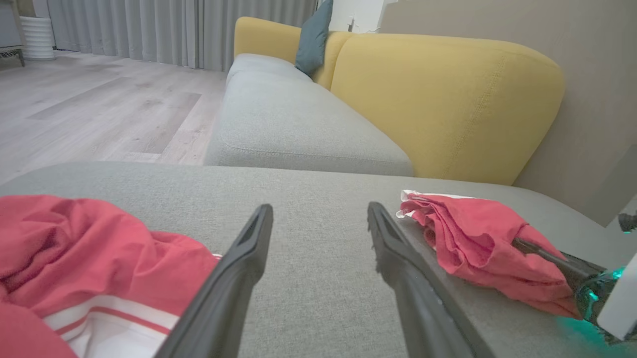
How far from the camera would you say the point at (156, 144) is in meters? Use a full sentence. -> The distance between the lens and the point at (156, 144) is 1.158 metres.
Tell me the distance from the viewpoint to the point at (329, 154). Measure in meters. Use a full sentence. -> The depth of the point at (329, 154) is 0.608 metres.
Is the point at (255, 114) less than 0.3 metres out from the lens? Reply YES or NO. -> NO
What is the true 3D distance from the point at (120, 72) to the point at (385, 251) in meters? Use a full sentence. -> Measured point to point, the point at (120, 72) and the point at (385, 251) are 3.088 metres apart.
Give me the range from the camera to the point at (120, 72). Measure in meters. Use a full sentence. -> The point at (120, 72) has a depth from the camera of 2.226 metres.
